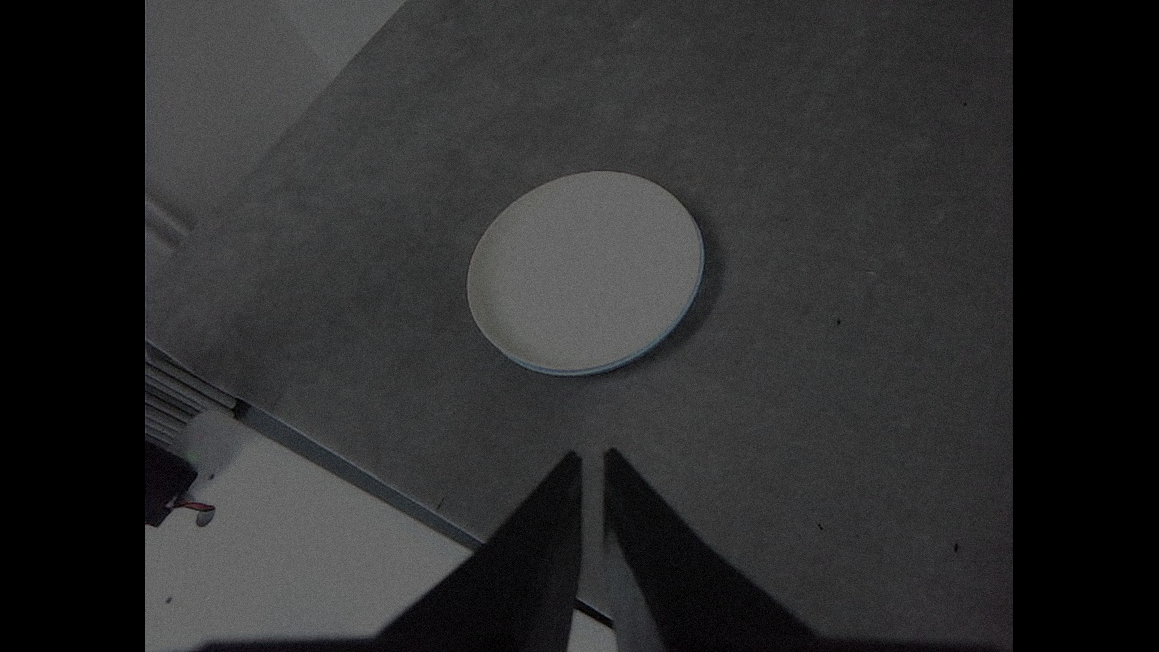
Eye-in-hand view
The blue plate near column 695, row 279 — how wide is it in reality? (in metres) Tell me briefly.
The blue plate near column 695, row 279 measures 0.197 m across.
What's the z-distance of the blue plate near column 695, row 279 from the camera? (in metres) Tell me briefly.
The range from the camera to the blue plate near column 695, row 279 is 0.484 m.
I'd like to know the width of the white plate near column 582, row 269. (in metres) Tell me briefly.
The width of the white plate near column 582, row 269 is 0.197 m.
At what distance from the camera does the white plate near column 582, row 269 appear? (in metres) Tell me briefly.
The distance from the camera to the white plate near column 582, row 269 is 0.537 m.
